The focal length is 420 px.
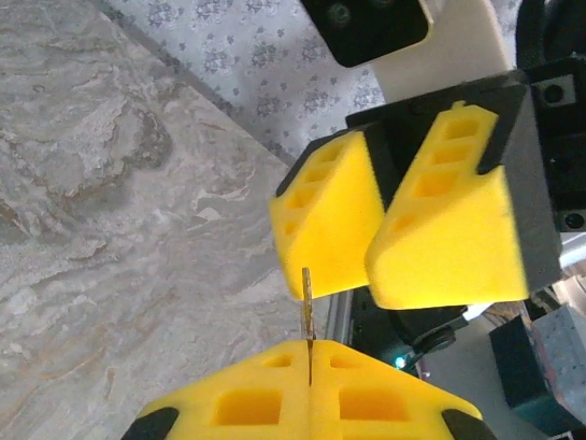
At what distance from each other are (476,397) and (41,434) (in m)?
0.623

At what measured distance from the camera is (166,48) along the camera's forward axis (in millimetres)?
715

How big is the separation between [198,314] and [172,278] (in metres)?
0.046

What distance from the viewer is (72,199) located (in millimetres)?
407

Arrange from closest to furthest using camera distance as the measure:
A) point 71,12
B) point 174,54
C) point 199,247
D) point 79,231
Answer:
point 79,231
point 199,247
point 71,12
point 174,54

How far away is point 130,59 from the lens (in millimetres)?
607

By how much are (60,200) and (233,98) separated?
1.350ft

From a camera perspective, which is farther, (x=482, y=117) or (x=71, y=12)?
(x=71, y=12)

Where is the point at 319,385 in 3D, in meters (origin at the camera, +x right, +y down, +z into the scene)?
(0.005, 0.028, 0.071)

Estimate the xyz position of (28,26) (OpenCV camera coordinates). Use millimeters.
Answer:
(-325, -238, 507)

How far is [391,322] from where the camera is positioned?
20.03 inches

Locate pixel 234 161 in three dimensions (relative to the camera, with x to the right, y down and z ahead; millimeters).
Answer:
(-87, -87, 631)

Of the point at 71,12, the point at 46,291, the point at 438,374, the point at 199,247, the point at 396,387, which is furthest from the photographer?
the point at 438,374

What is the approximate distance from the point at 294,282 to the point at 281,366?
0.116ft

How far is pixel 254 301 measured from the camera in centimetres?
48.9

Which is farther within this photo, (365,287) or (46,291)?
(365,287)

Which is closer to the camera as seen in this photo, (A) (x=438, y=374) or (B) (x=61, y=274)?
(B) (x=61, y=274)

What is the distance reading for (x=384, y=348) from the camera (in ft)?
1.687

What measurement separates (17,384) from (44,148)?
0.232 metres

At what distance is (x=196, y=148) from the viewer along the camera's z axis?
587 mm

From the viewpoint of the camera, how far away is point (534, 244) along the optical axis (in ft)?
0.323

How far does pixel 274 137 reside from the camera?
76.6 cm

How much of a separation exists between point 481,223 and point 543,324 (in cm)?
83.9
